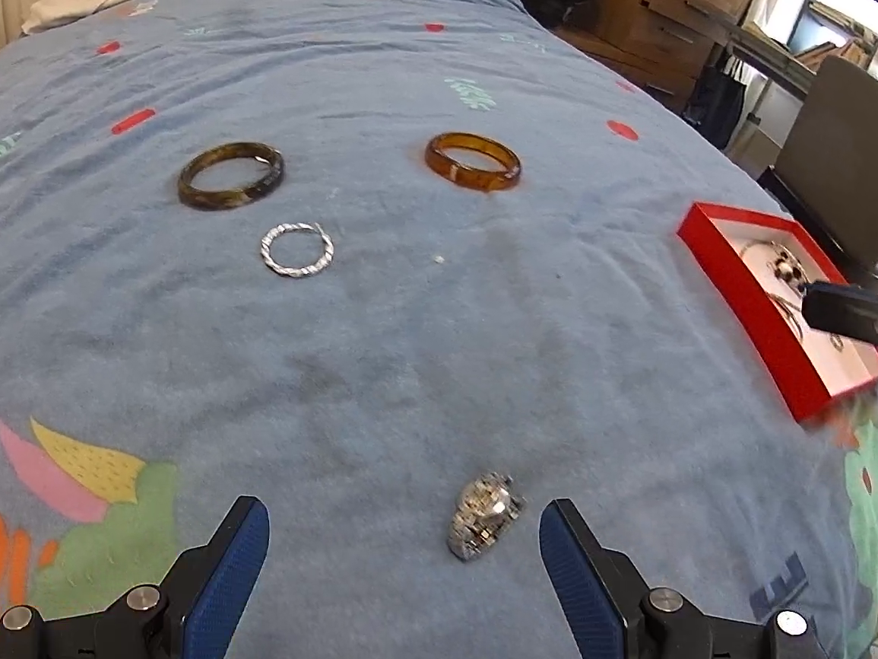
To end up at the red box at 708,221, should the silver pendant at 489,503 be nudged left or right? right
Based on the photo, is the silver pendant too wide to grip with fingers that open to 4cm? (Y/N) N.
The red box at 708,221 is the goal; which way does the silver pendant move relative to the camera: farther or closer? farther
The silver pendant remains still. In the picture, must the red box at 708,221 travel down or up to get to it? down
